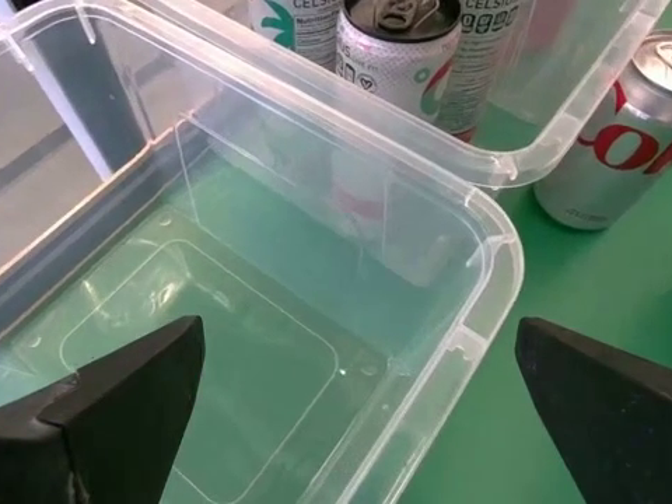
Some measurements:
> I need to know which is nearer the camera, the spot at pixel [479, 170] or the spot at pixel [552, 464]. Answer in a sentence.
The spot at pixel [479, 170] is nearer.
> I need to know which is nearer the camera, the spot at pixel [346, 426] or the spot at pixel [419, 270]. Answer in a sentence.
The spot at pixel [419, 270] is nearer.
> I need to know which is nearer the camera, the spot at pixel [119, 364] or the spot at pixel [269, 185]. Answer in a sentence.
The spot at pixel [119, 364] is nearer.
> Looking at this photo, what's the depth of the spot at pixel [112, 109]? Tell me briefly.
Somewhere near 273 millimetres.
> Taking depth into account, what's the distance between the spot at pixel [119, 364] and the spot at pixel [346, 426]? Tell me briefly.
Straight line: 214 millimetres.
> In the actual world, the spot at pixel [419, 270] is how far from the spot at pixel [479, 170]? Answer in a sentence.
I get 55 millimetres.
